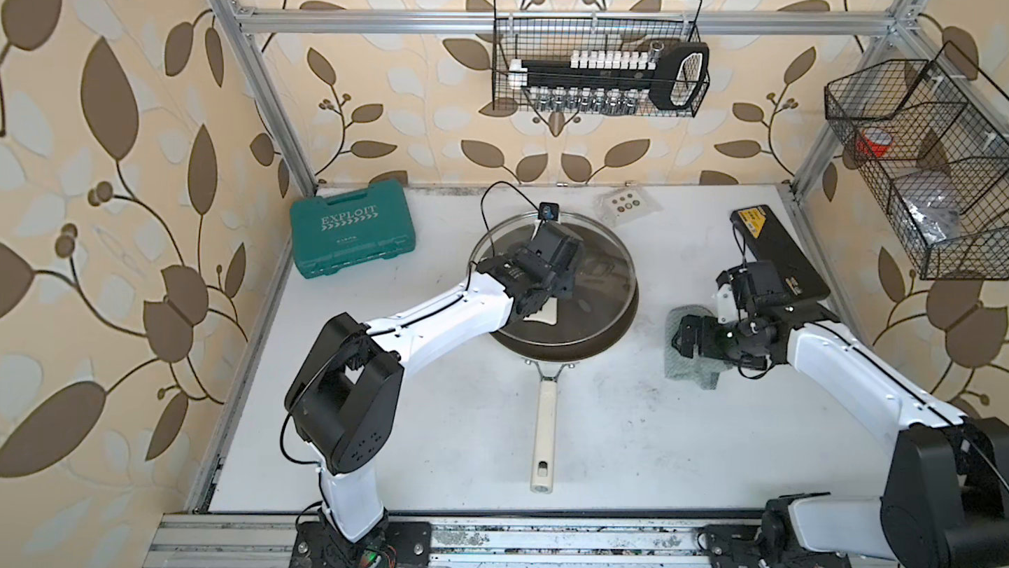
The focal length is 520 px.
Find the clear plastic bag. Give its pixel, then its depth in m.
(935, 214), 0.739 m
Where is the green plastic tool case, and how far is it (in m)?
(338, 229), 1.085 m
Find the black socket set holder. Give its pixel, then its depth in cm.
(674, 75), 85.1 cm
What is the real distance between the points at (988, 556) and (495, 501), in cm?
59.1
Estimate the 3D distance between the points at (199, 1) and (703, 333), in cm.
100.4
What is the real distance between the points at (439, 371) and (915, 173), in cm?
79.9
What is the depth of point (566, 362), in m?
0.87
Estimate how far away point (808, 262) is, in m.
1.07
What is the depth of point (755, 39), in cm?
97.7
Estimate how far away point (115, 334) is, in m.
0.69
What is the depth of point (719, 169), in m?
1.23
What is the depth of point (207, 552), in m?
0.76
